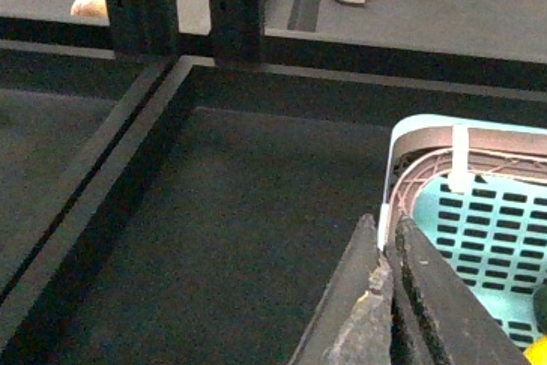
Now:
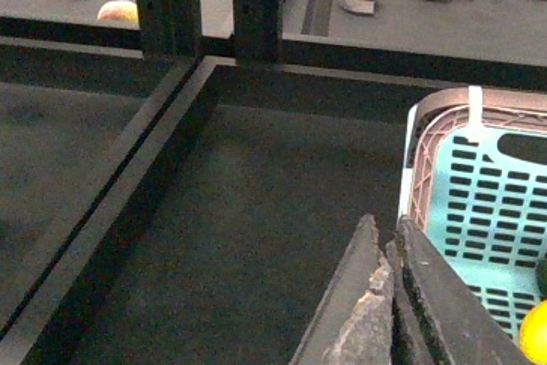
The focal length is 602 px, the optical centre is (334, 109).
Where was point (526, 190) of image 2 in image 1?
[523, 212]
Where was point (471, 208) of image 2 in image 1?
[462, 231]
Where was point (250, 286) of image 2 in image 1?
[221, 316]
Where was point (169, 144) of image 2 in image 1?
[137, 157]
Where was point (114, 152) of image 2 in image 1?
[77, 167]
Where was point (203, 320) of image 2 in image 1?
[169, 358]
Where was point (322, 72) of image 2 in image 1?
[306, 73]
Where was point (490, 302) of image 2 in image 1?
hidden
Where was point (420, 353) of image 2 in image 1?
on the gripper
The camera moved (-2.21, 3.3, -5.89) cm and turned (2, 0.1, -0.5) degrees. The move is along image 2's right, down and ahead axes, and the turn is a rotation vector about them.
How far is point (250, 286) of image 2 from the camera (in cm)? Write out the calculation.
In image 1: (221, 316)
Lens distortion: small
Corrected for the turn = (221, 316) rotated by (-2, -0.1, 0.5) degrees = (217, 339)
Shift in y = 339 − 286 = 53 px
Pixels from centre = 339 − 109 = 230 px
Depth = (focal length × move down − pixels from centre × move ahead) ÷ shift = (602 × 3.3 − 230 × (-5.89)) ÷ 53 = (1986.6 − (-1354.7)) ÷ 53 = 3341.3 ÷ 53 = 63.0 cm
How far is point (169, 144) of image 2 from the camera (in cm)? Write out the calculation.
In image 1: (137, 157)
Lens distortion: small
Corrected for the turn = (137, 157) rotated by (-2, -0.1, 0.5) degrees = (135, 177)
Shift in x = 135 − 169 = -34 px
Pixels from centre = 135 − 334 = -199 px
Depth = (focal length × move right − pixels from centre × move ahead) ÷ shift = (602 × (-2.21) − (-199) × (-5.89)) ÷ (-34) = (-1330.42 − 1172.11) ÷ (-34) = -2502.53 ÷ (-34) = 73.6 cm
